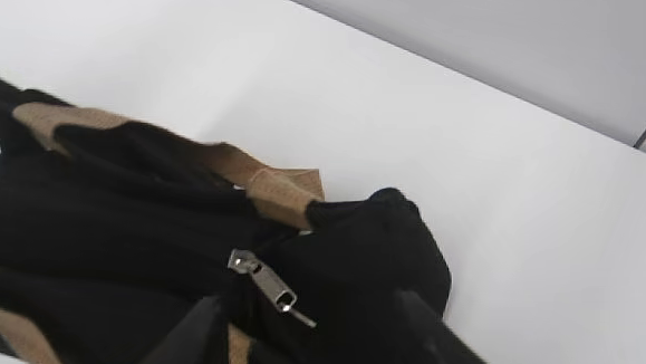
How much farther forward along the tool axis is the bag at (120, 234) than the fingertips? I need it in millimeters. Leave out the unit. 108
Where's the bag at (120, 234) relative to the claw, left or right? left
